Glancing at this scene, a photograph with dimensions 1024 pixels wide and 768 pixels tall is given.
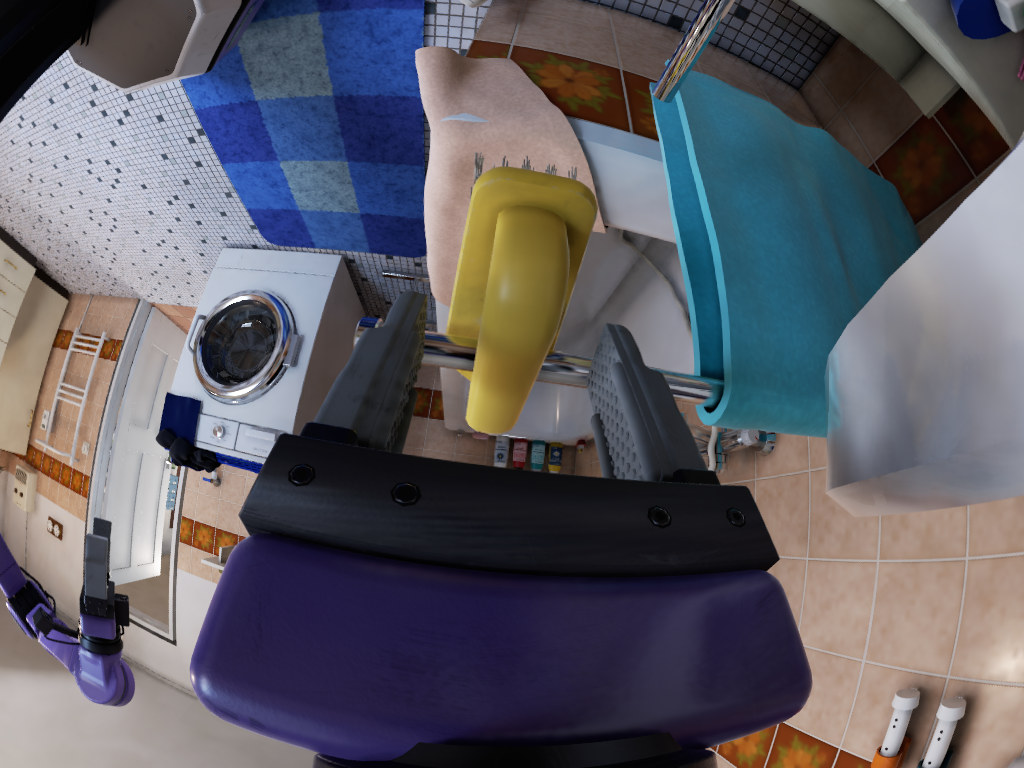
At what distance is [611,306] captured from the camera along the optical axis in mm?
1394

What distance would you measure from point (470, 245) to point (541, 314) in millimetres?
54

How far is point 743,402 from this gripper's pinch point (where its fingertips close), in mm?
130

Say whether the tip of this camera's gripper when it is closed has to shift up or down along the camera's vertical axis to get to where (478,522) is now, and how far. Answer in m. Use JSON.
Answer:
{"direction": "down", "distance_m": 0.038}

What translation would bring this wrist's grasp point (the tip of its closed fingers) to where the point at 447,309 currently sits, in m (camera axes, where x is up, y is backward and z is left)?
(0.125, -0.599, 0.123)

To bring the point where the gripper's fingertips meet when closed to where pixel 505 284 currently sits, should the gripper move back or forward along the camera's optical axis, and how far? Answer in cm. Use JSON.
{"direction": "back", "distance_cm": 2.9}

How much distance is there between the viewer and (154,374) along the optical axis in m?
2.12

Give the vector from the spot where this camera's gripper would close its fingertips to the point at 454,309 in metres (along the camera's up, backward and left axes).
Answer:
(0.020, -0.044, 0.029)

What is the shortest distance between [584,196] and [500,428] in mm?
117

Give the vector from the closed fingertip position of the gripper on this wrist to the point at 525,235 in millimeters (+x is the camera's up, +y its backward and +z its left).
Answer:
(31, 27, -4)

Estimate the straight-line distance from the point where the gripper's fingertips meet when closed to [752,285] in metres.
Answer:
0.17

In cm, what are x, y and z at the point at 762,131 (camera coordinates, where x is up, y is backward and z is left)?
(23.6, -27.4, -23.4)

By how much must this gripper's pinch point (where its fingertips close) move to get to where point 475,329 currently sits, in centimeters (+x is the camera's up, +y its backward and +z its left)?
(1.1, -5.7, 1.9)

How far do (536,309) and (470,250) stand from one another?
0.05 metres

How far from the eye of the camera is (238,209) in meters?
1.16

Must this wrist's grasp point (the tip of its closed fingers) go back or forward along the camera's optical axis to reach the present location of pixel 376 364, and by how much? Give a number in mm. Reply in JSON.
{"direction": "back", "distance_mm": 52}

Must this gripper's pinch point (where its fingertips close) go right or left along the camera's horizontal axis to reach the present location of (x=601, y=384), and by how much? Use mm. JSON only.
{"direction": "right", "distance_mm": 32}

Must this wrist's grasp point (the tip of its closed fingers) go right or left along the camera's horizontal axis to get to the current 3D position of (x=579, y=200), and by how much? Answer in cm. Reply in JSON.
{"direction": "right", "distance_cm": 2.5}

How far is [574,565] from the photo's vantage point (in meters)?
0.06

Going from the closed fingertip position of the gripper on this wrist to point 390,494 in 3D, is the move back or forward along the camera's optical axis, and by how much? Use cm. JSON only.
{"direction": "back", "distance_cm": 9.3}
